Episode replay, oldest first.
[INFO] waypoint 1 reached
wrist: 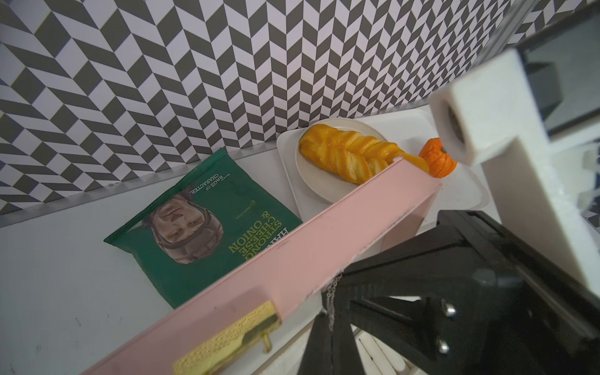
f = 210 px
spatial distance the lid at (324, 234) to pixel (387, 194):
40 mm
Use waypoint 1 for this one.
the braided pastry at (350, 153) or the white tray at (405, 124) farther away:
the white tray
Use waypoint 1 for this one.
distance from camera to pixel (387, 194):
113 mm
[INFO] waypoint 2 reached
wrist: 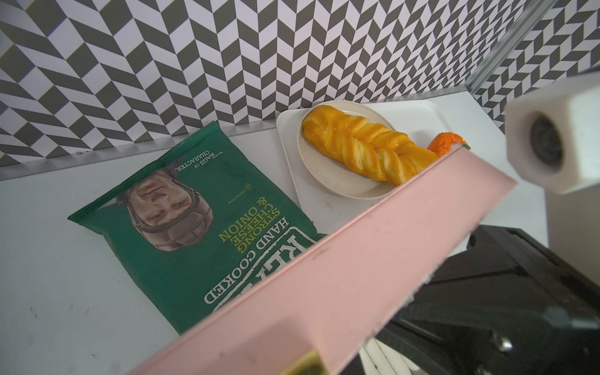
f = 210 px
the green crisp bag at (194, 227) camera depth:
272 mm
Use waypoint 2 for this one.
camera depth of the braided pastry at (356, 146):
346 mm
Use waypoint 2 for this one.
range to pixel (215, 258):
260 mm
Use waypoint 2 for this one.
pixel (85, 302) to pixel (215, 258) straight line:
136 mm
